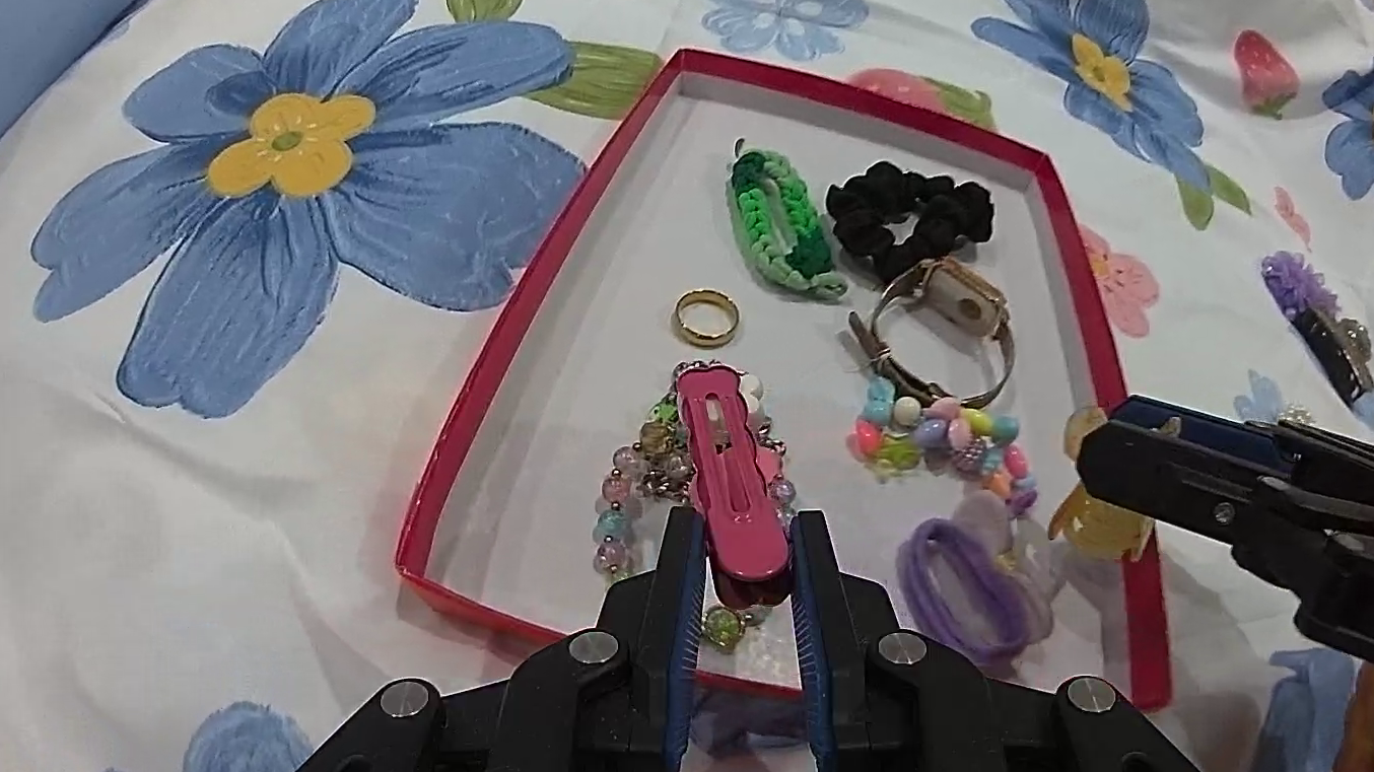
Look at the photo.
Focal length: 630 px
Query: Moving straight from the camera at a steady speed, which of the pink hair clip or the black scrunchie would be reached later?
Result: the black scrunchie
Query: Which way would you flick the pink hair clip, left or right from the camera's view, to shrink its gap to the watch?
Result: right
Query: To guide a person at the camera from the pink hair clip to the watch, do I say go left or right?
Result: right
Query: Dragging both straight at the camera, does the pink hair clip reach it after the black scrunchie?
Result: no
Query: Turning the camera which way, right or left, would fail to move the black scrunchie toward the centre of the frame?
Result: left
